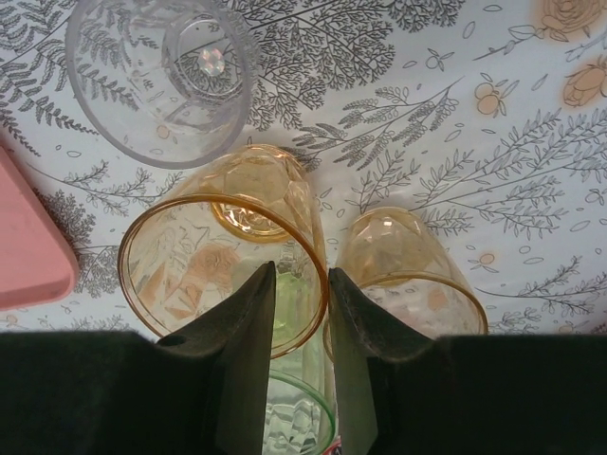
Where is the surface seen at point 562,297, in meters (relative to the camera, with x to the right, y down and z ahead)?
(0.171, 0.047, 0.246)

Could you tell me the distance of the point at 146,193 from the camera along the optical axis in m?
0.230

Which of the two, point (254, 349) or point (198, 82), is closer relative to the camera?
point (254, 349)

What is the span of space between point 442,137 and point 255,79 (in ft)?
0.338

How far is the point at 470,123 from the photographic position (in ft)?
0.636

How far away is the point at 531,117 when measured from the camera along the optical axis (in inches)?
7.48

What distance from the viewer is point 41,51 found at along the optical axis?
19.2 centimetres

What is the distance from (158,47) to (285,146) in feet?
0.264

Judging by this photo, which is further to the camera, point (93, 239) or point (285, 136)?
point (93, 239)

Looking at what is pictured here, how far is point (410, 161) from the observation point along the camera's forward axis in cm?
20.7

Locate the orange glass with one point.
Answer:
[223,251]

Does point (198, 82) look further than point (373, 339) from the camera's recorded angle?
Yes

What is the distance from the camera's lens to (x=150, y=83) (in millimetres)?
194

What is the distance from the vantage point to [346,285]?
116 mm

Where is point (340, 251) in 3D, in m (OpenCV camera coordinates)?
(0.022, 0.016, 0.237)

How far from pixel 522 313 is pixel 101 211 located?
0.290 metres

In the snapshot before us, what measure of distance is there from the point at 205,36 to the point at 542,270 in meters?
0.240

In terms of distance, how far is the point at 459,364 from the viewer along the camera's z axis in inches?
1.30
